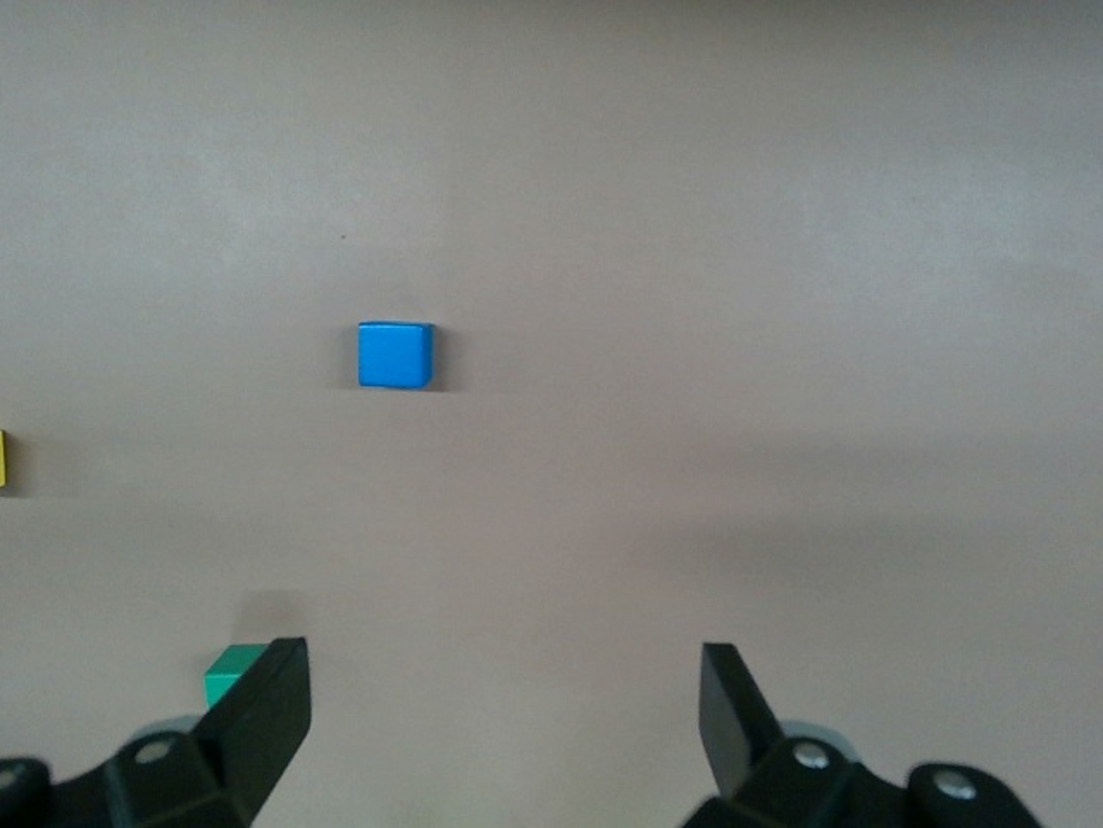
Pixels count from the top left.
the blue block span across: 0.060 meters.
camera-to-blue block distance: 0.514 meters.
